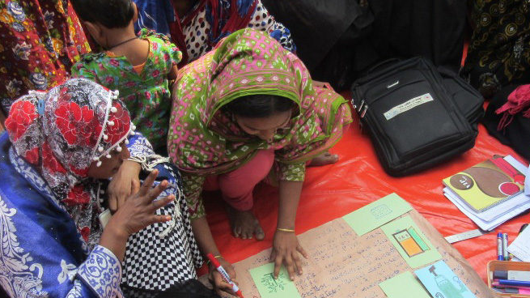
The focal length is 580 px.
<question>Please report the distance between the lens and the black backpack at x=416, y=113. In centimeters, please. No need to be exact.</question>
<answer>Maybe 181 cm.</answer>
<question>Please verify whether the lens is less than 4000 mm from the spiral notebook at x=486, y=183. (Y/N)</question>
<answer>Y</answer>
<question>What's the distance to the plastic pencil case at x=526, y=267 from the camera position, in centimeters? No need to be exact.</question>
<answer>Depth: 145 cm.</answer>
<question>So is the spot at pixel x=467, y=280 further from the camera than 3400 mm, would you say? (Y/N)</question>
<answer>N</answer>
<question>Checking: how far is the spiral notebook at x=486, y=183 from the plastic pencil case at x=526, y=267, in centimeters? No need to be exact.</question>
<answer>Looks like 37 cm.</answer>
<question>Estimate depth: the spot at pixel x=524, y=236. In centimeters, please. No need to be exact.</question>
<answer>Close to 159 cm.</answer>
